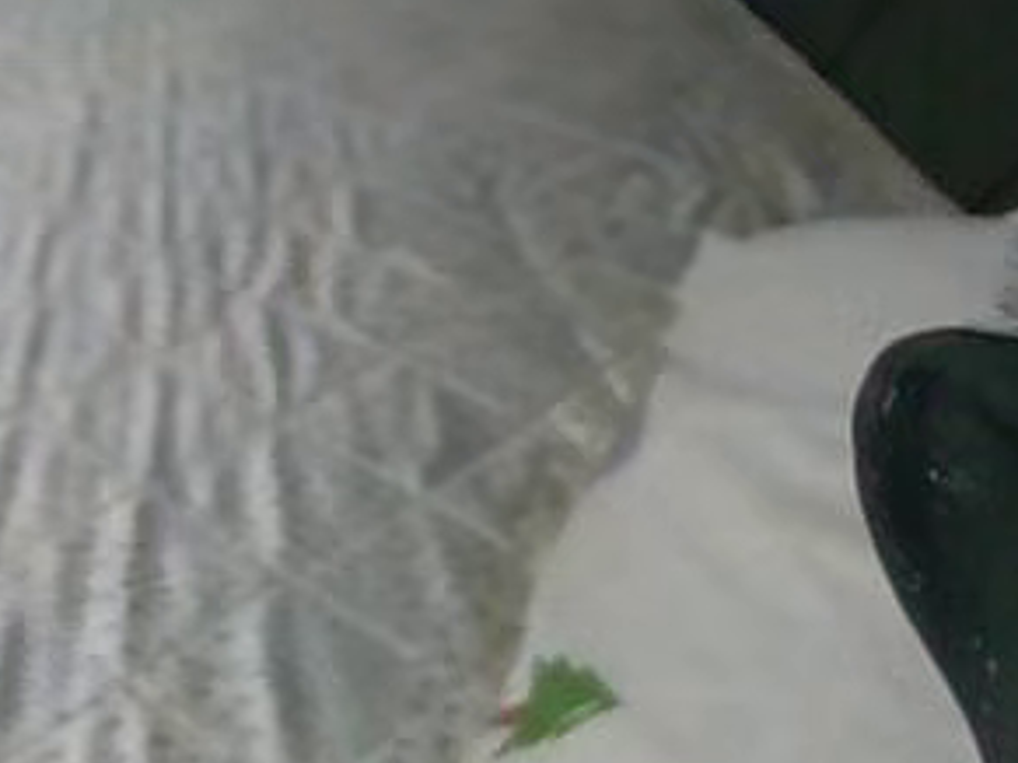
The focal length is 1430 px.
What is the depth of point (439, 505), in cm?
73.4
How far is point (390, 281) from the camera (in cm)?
93.6
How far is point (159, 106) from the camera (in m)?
1.177
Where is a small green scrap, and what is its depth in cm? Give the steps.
Position in the image: (568, 694)
Endpoints: (505, 723), (593, 673)
Apparent size = sqrt((593 - 505)^2 + (723 - 673)^2) = 101 px
Actual size: about 3.5 cm
Distance from the camera = focal length * actual size / apparent size = 1430 * 3.5 / 101 = 49.6 cm
